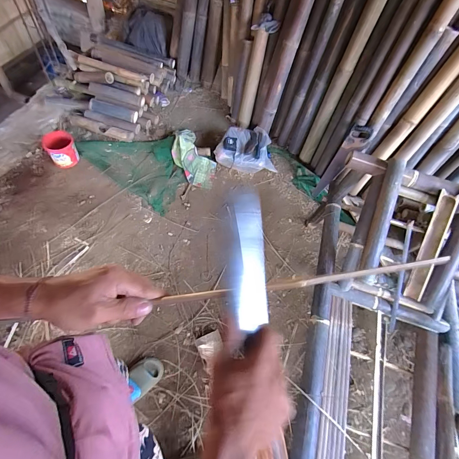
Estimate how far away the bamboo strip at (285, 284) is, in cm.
36.4
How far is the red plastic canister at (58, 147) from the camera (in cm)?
156.1
